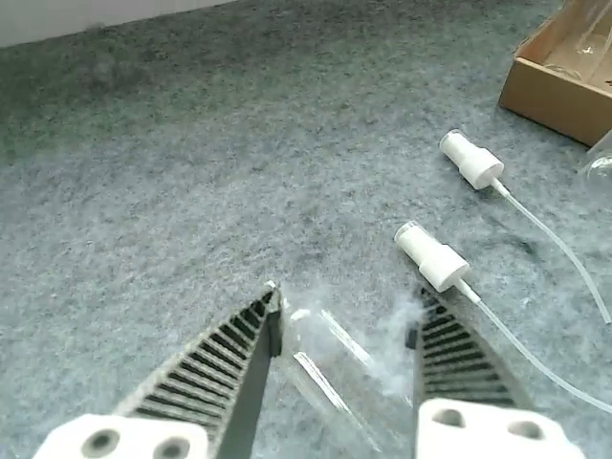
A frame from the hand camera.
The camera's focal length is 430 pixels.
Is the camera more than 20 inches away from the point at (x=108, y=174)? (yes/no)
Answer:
No.
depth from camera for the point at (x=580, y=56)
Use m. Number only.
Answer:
0.364
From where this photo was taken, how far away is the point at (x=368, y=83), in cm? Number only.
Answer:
35.4
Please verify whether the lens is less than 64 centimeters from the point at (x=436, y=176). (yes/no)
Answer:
Yes.
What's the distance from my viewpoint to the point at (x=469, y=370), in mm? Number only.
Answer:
92
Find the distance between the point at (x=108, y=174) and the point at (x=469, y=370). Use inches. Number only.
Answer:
11.2
